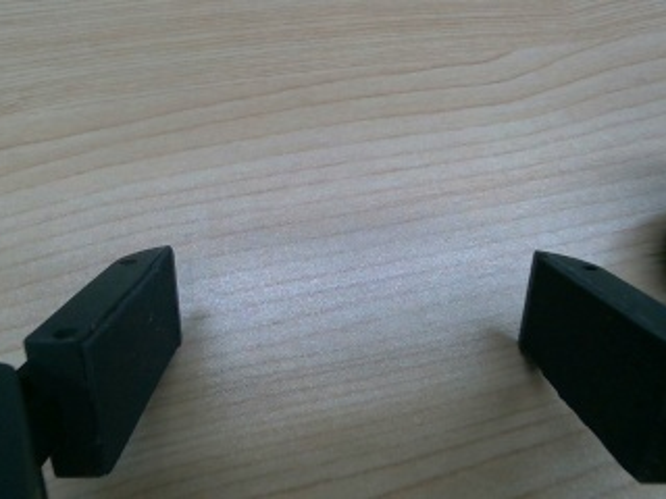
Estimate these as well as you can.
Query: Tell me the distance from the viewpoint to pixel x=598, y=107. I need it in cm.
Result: Roughly 14.5 cm
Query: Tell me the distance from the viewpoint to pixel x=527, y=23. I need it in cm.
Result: Roughly 16.2 cm
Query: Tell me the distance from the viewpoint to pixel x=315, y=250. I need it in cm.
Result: Roughly 11.7 cm
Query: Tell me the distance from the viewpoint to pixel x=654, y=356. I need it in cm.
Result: Roughly 6.5 cm
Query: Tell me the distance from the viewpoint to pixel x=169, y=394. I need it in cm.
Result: Roughly 9.8 cm
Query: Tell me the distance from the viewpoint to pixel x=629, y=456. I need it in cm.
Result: Roughly 7.0 cm
